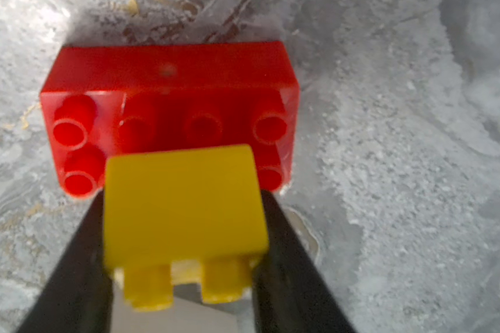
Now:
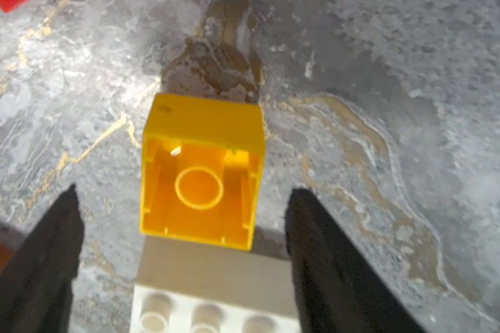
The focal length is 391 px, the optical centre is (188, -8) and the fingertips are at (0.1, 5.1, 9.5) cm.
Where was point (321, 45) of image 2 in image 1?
[301, 176]
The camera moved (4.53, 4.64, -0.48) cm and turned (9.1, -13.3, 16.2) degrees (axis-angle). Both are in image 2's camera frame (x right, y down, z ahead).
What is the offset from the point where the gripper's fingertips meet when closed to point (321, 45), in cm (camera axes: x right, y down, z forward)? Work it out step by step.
Match in image 1: (301, 176)
Lens distortion: small
Corrected for the turn = (301, 176) rotated by (-9.1, 13.3, -16.2) degrees = (495, 224)
Disparity in y = 224 − 45 = 179 px
Pixels from centre = 224 − (-8) = 232 px
Depth = (focal length × move down − pixels from centre × move ahead) ÷ disparity = (391 × 4.64 − 232 × (-0.48)) ÷ 179 = (1814.24 − (-111.36)) ÷ 179 = 1925.6 ÷ 179 = 10.8 cm
Right of the camera = (x − centre x) × depth ÷ focal length = (321 − 188) × 10.8 ÷ 391 = 3.7 cm
Down from the camera = (y − centre y) × depth ÷ focal length = (45 − (-8)) × 10.8 ÷ 391 = 1.5 cm
From the fingertips = (right, down, depth) − fingertips = (3.7, 1.5, 10.8) − (0.1, 5.1, 9.5) = (3.6, -3.6, 1.3) cm
Between the fingers? no
